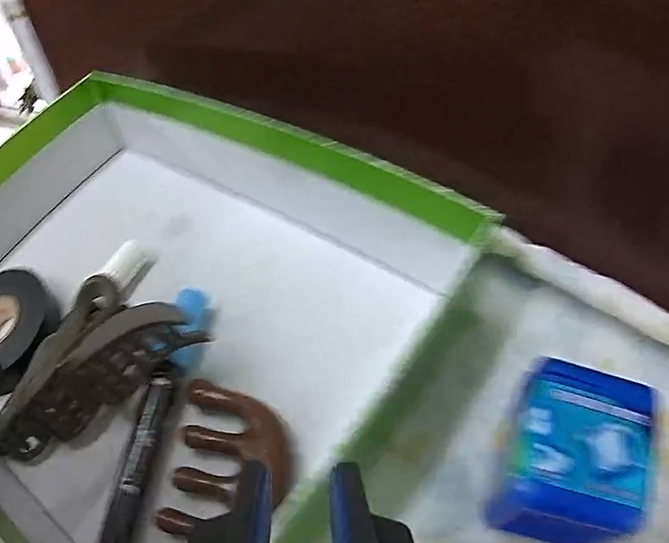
[request] Is the camera closer to the spot at pixel (576, 70) than to the spot at pixel (249, 515)? Return a boolean.
[reply] false
[request] Which one's nearer, the spot at pixel (288, 414) or the spot at pixel (208, 52)?
[reply] spot at pixel (288, 414)
[request] What's the camera depth reading for the spot at pixel (650, 239)? Use cm. Digits only.
[reply] 19.5
[request] What's the camera depth reading for the spot at pixel (202, 465)? Use cm. Digits only.
[reply] 20.2
[request] How far from the spot at pixel (288, 414) is the spot at pixel (284, 112)? Use cm. Digits only.
[reply] 15.6
[request] Estimate depth: the spot at pixel (284, 112). Use cm. Digits only.
[reply] 26.9
